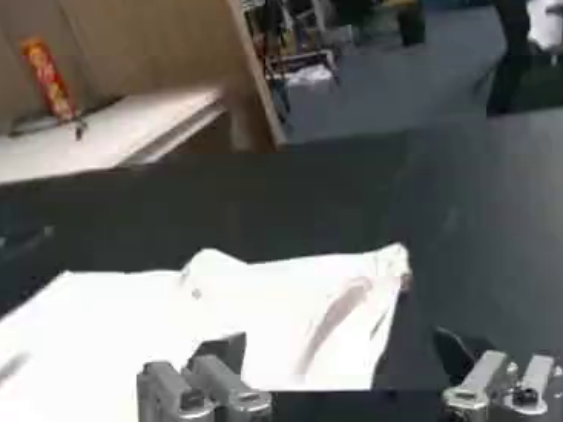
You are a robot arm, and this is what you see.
I want to know how far the point at <163, 201> is from the camera. (Unit: meters) Round it. 0.61
Which of these two is further from the camera: the point at <450, 203>, the point at <203, 298>? point at <450, 203>
Which sits in front relative to the camera, the point at <324, 121> or the point at <89, 347>? point at <89, 347>
I want to know how far the point at <545, 203> is from the camera. (Unit: meters) Round it. 0.36
Is the camera more than 0.18 meters away from the point at <68, 346>? (Y/N) Y.
How far apart, point to point, are the point at <324, 121> and the point at <450, 203>? (Unit: meters) Round it. 3.35
